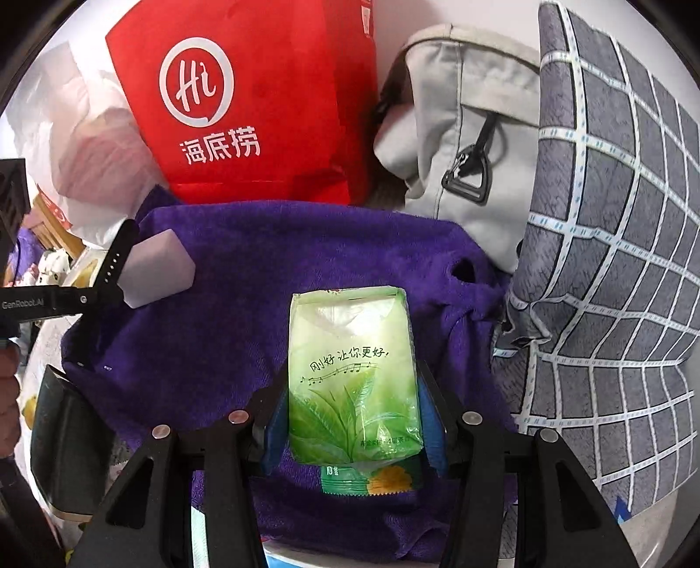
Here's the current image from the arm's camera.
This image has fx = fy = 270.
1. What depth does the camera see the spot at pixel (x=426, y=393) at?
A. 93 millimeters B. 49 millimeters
A. 93 millimeters
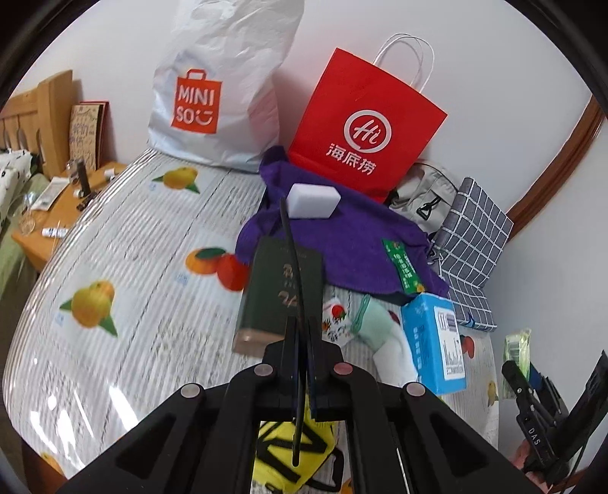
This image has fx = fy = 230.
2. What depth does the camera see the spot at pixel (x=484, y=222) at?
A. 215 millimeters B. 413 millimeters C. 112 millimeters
B. 413 millimeters
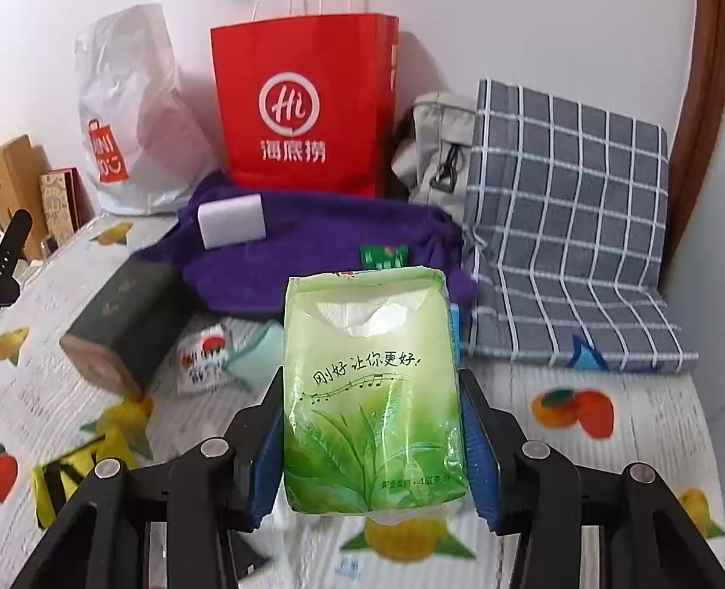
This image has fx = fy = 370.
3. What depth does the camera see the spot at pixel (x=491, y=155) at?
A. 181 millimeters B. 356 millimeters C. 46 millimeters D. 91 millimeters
B. 356 millimeters
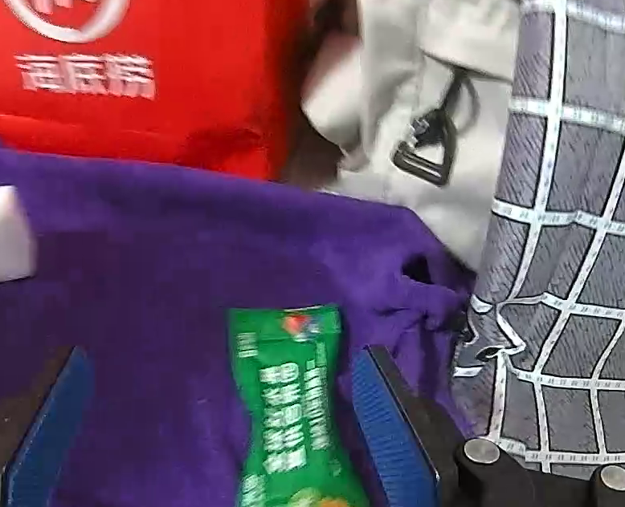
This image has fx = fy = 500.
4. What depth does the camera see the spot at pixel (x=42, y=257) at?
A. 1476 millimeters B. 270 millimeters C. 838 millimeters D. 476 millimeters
B. 270 millimeters
